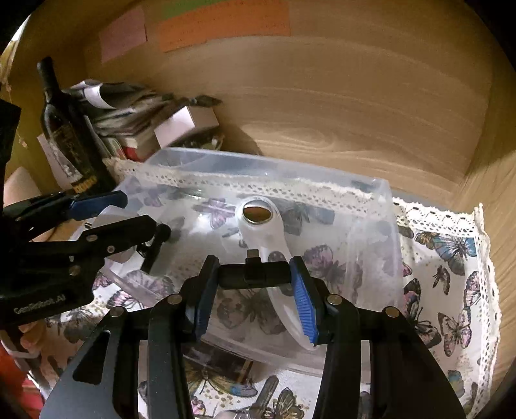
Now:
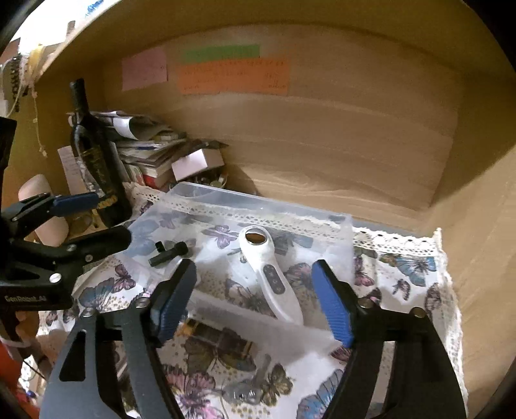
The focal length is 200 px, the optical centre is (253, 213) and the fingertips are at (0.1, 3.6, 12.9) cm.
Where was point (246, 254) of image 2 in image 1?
[245, 237]
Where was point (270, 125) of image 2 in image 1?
[272, 72]
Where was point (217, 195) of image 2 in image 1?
[210, 160]
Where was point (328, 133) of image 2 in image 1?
[345, 80]
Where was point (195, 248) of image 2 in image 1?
[182, 230]
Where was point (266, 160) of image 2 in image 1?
[269, 115]
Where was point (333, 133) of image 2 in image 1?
[351, 80]
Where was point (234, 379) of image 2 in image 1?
[229, 406]
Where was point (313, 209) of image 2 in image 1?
[334, 172]
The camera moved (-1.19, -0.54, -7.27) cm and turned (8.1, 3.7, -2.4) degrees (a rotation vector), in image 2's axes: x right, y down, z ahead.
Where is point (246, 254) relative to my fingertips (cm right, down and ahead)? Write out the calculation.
Same point in image 1: (245, 237)
Lens distortion: small
Corrected for the turn = (245, 237) rotated by (-8.1, -3.7, 2.4) degrees = (230, 266)
Shift in x = 230 - 246 = -16 px
Pixels from centre = 230 - 253 = -23 px
Depth = (focal length * move right - pixels from centre * move ahead) / shift = (200 * (-1.19) - (-23) * (-7.27)) / (-16) = (-238 - 167.21) / (-16) = -405.21 / (-16) = 25.3 cm
Right of the camera = (x - centre x) * depth / focal length = (246 - 253) * 25.3 / 200 = -0.9 cm
Down from the camera = (y - centre y) * depth / focal length = (254 - 213) * 25.3 / 200 = 5.2 cm
From the fingertips = (right, down, depth) - fingertips = (-0.9, 5.2, 25.3) - (0.1, 3.6, 12.9) = (-1.0, 1.6, 12.4) cm
Between the fingers? no
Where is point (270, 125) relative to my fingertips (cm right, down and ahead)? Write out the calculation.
Same point in image 1: (272, 72)
Lens distortion: too large to triangulate
Estimated depth ≈ 31.7 cm
Right of the camera ≈ 3.0 cm
Down from the camera ≈ -15.1 cm
From the fingertips = (right, down, depth) - fingertips = (3.0, -15.1, 31.7) - (0.1, 3.6, 12.9) = (2.9, -18.7, 18.8) cm
Between the fingers? no
